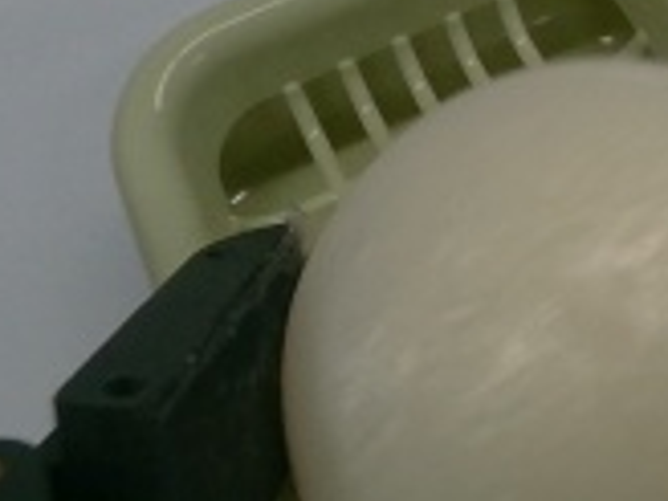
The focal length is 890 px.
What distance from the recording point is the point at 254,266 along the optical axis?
8.7cm

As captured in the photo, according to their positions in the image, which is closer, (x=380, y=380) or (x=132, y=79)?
(x=380, y=380)

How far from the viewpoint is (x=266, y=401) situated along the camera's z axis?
0.083 metres

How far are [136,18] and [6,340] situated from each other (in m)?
0.061

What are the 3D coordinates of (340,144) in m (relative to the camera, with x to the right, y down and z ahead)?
(0.001, -0.017, 0.141)

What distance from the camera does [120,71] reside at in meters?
0.167

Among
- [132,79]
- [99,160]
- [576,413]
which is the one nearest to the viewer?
[576,413]

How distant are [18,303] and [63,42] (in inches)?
1.94

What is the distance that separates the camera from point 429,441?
0.069m

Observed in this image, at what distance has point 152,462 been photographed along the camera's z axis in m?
0.068

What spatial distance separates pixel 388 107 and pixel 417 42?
0.011 meters

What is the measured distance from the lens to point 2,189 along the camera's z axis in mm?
163

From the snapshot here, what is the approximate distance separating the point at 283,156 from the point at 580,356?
3.33 inches

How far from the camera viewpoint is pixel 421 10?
13.0 cm

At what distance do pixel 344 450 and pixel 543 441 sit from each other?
1.7cm

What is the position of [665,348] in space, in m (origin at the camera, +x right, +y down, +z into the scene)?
(0.025, 0.008, 0.064)

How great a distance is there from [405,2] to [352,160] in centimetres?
2.6

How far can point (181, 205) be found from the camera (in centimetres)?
12.1

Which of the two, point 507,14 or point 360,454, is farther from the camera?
point 507,14

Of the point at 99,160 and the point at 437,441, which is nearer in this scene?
the point at 437,441

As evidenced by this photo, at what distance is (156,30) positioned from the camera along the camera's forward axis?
169mm

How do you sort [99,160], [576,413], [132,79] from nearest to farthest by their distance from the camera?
[576,413], [132,79], [99,160]

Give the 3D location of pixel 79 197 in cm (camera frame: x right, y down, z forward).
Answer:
(-4.1, -0.9, 16.0)
